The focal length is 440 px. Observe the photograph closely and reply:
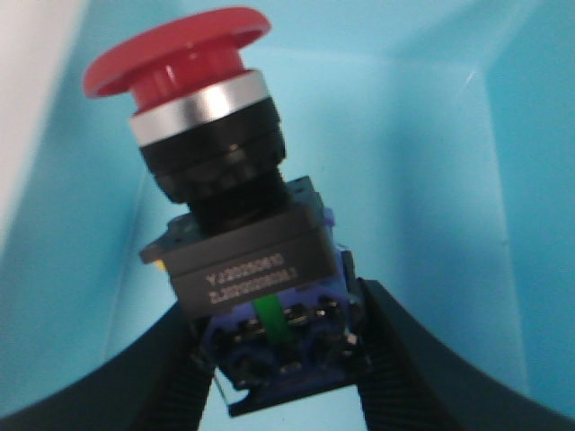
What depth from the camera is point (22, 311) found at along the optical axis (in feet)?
0.548

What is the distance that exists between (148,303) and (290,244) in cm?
18.5

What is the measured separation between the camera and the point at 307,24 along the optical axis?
0.293 m

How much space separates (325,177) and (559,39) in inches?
5.63

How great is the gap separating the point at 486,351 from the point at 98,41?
25.8cm

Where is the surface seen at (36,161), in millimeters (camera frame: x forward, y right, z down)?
(169, -94, -17)

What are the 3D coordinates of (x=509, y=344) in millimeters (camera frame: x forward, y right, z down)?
(248, 125, 77)

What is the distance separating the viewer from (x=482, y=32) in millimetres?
291

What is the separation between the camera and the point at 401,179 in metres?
0.282

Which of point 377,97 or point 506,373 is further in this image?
point 377,97

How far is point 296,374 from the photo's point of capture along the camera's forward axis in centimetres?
9.1

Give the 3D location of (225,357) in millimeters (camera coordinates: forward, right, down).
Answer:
(89, -12, 31)

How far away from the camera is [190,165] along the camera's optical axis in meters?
0.081

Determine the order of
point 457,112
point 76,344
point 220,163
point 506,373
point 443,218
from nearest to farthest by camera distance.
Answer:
1. point 220,163
2. point 76,344
3. point 506,373
4. point 443,218
5. point 457,112

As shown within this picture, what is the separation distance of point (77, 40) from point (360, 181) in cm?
17.2

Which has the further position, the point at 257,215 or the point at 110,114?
the point at 110,114

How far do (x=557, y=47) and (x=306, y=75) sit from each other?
0.478 feet

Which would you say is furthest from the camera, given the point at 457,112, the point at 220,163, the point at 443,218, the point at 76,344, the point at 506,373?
the point at 457,112

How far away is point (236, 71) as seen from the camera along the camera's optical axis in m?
0.085

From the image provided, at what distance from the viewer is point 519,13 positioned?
264 millimetres

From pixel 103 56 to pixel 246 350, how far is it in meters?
0.062

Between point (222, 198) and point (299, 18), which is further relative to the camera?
point (299, 18)

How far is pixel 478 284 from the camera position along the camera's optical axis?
262 mm
